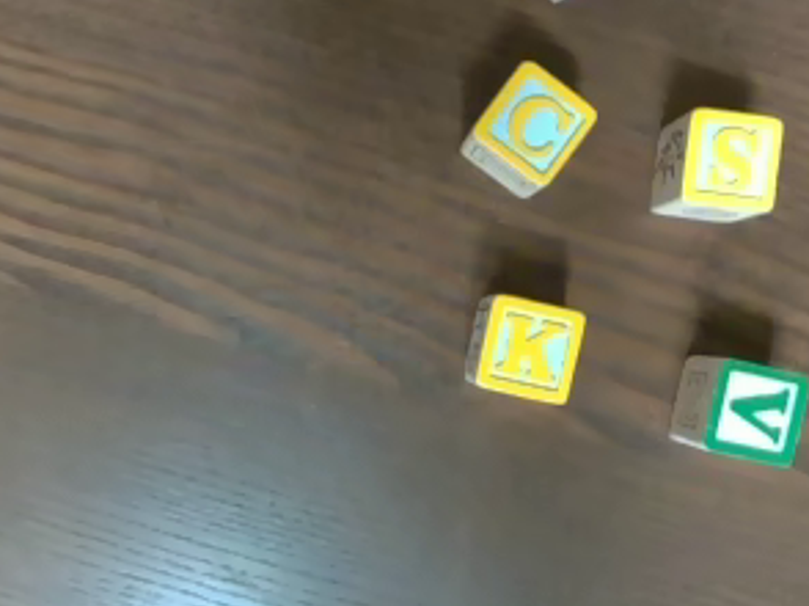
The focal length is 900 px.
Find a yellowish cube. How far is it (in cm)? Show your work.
Pixel: (526, 345)
Edge pixels: (471, 337), (576, 360)
Size in pixels = sqrt((576 - 471)^2 + (360 - 337)^2) = 107 px
True size: about 3.4 cm
Distance from the camera = focal length * true size / size in pixels = 900 * 3.4 / 107 = 28.6 cm
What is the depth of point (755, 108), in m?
0.312
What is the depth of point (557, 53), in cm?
31.1
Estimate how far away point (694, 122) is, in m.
0.283
